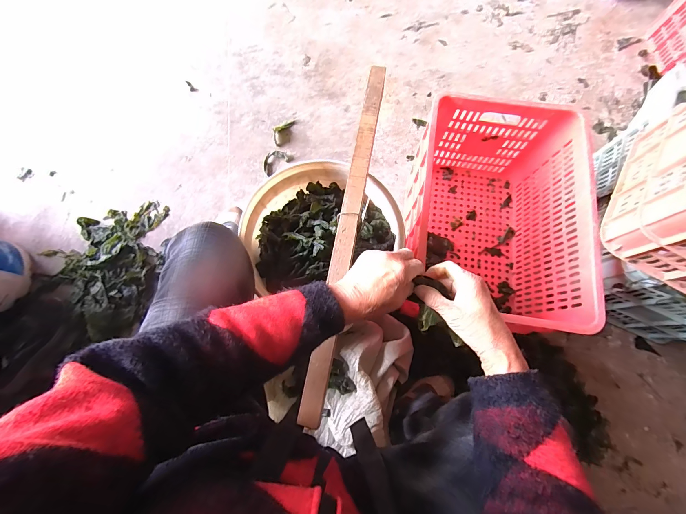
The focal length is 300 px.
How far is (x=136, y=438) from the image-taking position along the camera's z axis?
8.07 inches

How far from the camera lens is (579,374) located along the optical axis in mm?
785

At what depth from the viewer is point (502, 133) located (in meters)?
0.769

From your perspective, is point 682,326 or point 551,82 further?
point 551,82

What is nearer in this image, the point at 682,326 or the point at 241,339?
the point at 241,339

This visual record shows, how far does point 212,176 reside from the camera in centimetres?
93.0

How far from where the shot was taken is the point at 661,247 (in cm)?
51.7

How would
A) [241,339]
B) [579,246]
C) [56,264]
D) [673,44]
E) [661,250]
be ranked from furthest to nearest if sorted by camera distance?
[673,44]
[56,264]
[579,246]
[661,250]
[241,339]

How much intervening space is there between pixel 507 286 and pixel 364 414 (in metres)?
0.531

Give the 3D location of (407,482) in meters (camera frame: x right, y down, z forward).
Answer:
(0.078, 0.275, 0.363)

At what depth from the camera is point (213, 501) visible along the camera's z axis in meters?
0.202

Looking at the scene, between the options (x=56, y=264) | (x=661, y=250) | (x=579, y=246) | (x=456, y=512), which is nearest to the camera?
(x=456, y=512)

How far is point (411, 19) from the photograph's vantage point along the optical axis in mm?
1118

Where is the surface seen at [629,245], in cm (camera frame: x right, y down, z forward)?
(53.6, -2.2, 55.6)

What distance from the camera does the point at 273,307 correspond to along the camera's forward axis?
0.319 metres

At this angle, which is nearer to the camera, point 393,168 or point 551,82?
point 393,168

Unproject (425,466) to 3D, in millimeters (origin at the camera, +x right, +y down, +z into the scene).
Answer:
(103, 264, 373)

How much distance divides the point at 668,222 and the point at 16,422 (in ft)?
2.658

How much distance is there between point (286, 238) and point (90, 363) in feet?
1.135

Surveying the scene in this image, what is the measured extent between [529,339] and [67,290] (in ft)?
4.074

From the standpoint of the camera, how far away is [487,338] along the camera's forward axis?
339 millimetres

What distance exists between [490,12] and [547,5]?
0.218 m

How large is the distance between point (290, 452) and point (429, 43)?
131.3cm
